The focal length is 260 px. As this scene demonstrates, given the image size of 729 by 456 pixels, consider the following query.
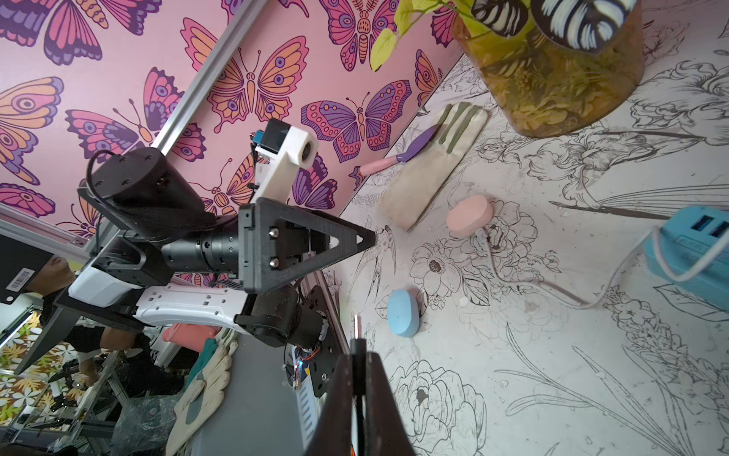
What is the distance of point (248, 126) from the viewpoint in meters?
0.595

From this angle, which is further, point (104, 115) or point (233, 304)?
point (104, 115)

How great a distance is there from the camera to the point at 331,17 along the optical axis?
22.27 inches

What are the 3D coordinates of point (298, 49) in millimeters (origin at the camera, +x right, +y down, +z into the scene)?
(-132, -361, 569)

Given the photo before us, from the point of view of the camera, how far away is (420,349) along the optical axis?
0.328m

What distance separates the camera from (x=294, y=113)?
61.6cm

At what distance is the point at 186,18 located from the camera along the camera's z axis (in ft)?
1.625

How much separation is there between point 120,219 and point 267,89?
1.548ft

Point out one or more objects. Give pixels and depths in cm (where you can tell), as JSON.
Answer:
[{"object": "thin white cable", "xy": [552, 294]}, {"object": "pink case", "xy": [469, 216], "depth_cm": 34.1}, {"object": "blue case", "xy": [406, 312], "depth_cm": 34.0}, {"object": "black charging plug", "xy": [356, 341], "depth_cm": 9.4}]

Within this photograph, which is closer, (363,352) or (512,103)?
(363,352)

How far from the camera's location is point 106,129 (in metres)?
0.522

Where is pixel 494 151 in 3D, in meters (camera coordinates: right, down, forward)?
(0.211, -0.104, 0.397)

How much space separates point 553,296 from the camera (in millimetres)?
235

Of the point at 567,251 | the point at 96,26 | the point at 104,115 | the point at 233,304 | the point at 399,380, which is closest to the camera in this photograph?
the point at 567,251

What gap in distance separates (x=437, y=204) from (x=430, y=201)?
0.018m

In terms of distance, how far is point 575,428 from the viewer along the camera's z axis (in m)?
0.203

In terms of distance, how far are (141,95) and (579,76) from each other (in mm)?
729

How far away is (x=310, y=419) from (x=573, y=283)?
15.49 inches
